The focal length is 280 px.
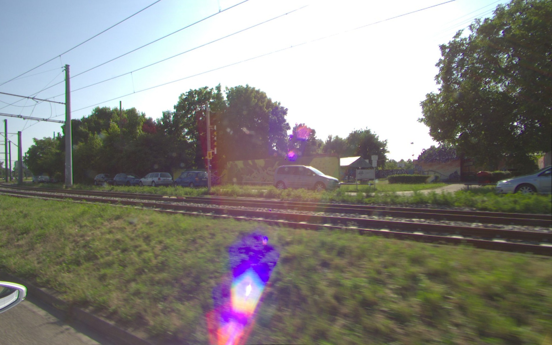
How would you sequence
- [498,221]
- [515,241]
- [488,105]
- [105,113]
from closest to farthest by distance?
[515,241]
[498,221]
[488,105]
[105,113]

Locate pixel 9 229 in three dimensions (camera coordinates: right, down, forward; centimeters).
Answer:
(-584, 108, 618)

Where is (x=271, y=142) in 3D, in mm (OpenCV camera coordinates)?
(-818, -5525, 45456)

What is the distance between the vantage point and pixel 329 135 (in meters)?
71.6

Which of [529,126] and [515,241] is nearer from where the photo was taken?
[515,241]

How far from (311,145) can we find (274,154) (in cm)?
1066

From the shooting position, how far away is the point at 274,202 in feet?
37.6

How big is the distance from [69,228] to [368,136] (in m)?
70.3

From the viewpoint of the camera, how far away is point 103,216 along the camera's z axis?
20.1 ft

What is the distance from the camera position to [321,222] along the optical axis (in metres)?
6.95

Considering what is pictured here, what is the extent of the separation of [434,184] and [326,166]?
14.5 meters

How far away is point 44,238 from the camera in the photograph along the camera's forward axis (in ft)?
17.1

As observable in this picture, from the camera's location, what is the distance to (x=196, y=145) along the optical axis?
47.5 meters

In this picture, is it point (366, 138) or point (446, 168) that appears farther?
point (366, 138)

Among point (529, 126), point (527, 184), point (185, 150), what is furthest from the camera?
point (185, 150)

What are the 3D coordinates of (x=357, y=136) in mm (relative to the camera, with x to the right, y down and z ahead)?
(20294, -9891, 70929)

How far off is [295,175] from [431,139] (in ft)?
46.6

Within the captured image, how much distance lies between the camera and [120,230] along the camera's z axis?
498 cm

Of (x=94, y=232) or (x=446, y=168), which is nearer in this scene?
(x=94, y=232)

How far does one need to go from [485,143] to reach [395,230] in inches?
709

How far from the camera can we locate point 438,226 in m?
5.63

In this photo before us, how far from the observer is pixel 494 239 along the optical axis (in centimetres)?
515

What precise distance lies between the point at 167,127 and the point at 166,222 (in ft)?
123
